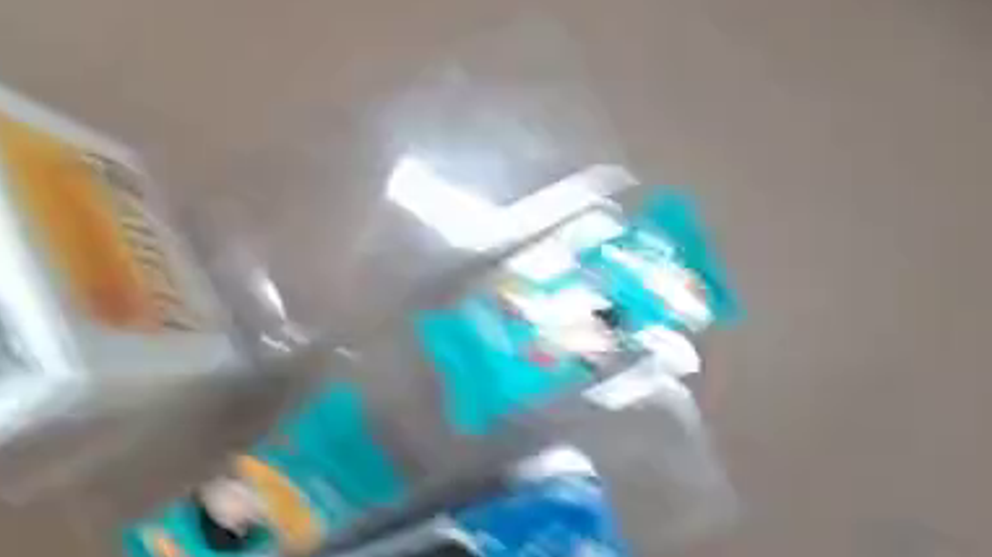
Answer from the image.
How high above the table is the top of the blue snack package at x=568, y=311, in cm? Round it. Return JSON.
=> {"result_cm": 13}
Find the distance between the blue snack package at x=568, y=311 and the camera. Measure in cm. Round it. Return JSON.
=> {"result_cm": 41}
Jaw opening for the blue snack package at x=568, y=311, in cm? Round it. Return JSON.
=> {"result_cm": 6}
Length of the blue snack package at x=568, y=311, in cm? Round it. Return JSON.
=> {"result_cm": 12}
